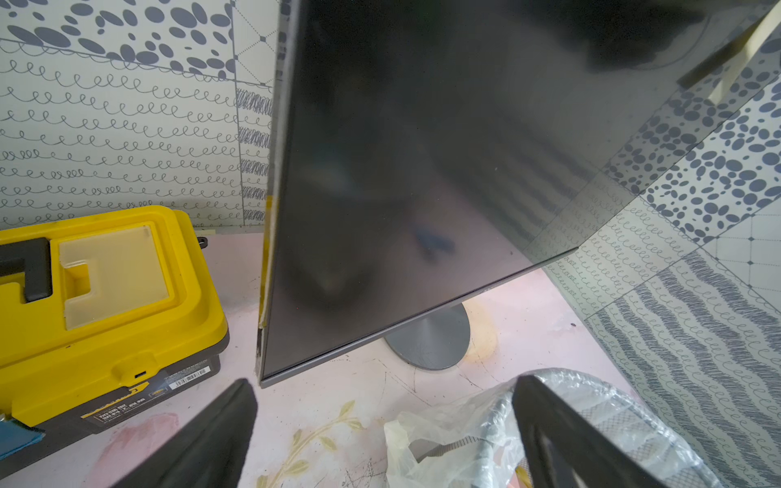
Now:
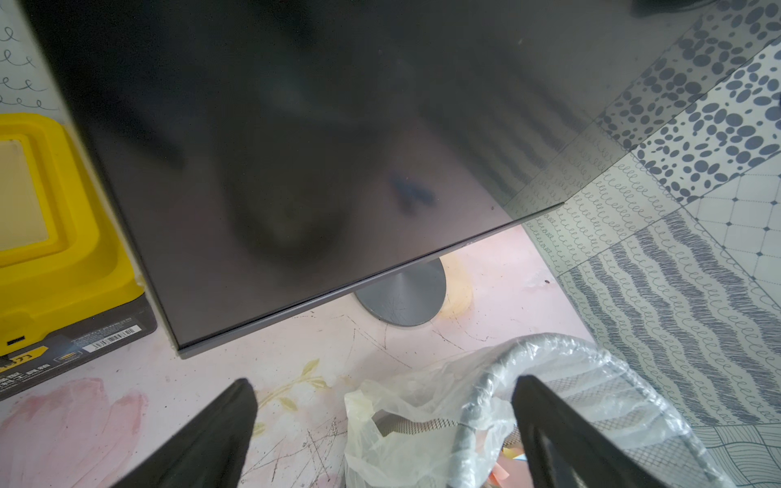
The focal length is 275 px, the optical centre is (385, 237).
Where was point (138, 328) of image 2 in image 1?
[208, 369]
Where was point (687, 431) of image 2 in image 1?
[698, 462]
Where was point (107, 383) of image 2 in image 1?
[181, 418]
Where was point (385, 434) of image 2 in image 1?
[419, 461]
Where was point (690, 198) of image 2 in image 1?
[706, 238]
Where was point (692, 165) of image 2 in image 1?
[702, 207]
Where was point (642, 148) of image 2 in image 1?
[650, 192]
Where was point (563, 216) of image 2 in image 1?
[583, 258]
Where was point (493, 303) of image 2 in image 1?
[518, 347]
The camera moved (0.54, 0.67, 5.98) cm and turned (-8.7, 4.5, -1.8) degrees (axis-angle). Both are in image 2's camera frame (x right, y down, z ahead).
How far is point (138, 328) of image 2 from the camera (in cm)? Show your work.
In image 1: (208, 369)
Lens distortion: small, but non-square pixels can throw off triangulation
Estimated depth ~ 29.4 cm
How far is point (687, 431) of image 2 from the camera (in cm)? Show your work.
In image 1: (698, 462)
Lens distortion: small, but non-square pixels can throw off triangulation
Estimated depth ~ 19.7 cm
